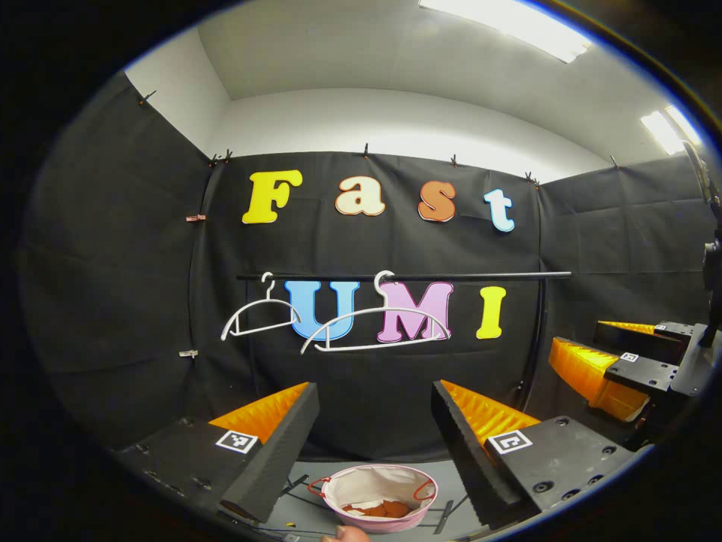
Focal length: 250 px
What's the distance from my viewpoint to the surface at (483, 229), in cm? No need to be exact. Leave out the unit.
105
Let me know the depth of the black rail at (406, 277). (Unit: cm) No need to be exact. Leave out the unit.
53
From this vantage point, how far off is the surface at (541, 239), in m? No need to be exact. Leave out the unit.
1.04
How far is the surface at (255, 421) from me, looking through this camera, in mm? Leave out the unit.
94
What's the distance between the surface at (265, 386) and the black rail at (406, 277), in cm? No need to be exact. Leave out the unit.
93
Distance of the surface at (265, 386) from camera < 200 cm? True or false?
True
